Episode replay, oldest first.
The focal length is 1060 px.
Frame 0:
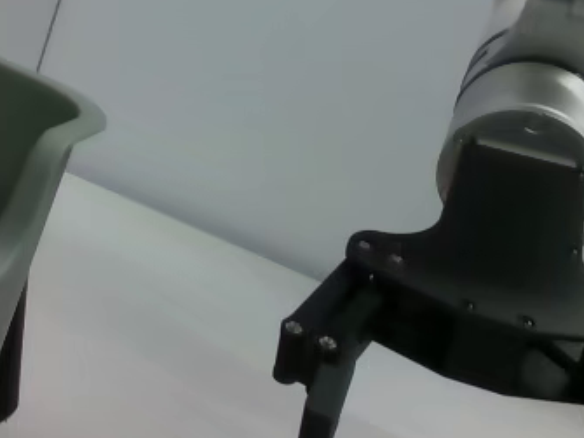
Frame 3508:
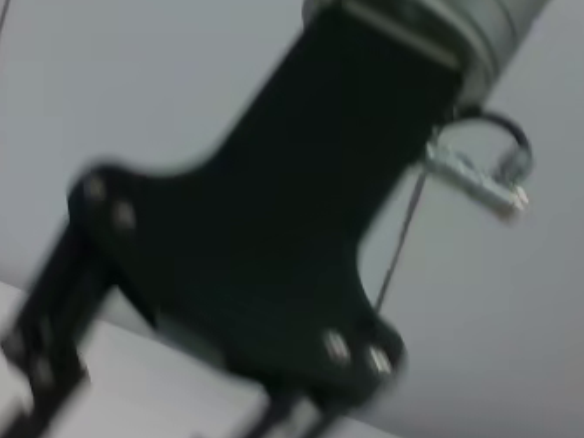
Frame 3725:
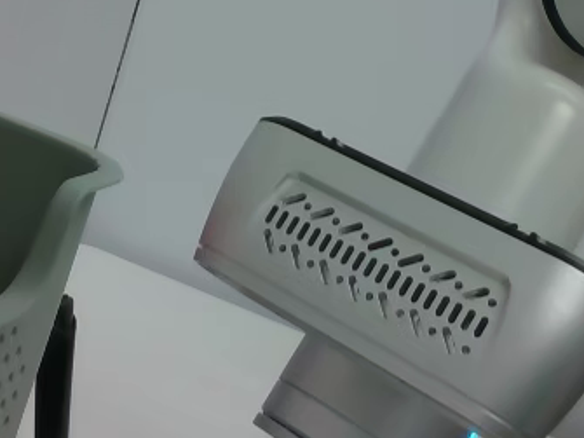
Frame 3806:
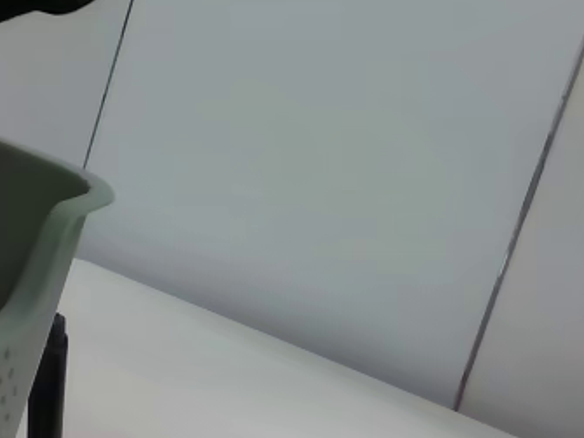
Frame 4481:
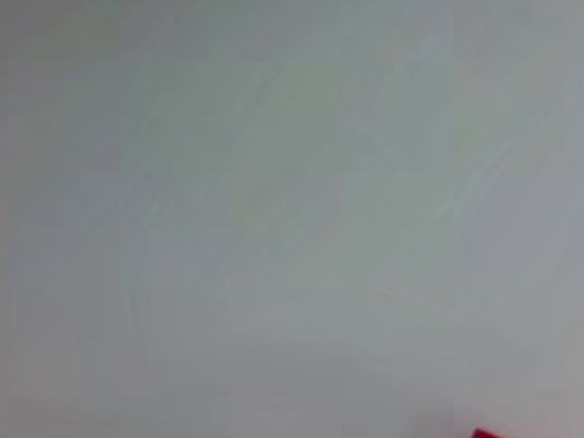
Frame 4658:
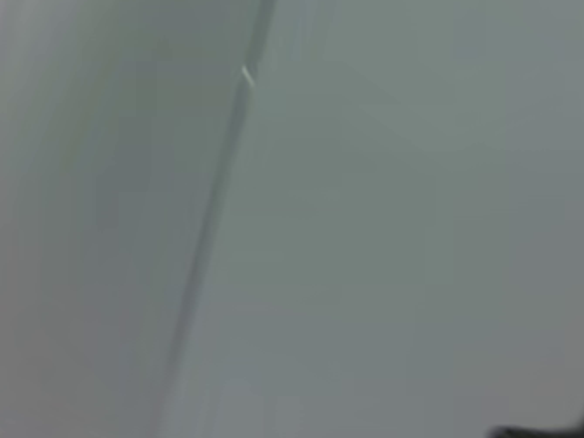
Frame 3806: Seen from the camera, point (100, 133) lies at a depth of 982 millimeters.
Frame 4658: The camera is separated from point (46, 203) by 729 millimeters.
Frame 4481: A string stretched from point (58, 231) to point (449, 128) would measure 92 millimeters.
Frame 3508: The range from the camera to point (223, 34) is 893 millimeters.
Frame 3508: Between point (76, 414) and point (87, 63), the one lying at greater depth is point (87, 63).
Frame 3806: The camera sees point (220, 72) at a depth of 949 millimeters.
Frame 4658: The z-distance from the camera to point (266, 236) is 946 millimeters.
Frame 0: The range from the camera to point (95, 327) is 569 millimeters.
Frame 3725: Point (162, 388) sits 709 millimeters from the camera.
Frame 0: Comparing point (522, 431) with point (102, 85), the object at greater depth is point (102, 85).
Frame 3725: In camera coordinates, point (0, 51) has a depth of 806 millimeters.
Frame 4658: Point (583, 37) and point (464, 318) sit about 250 millimeters from each other.
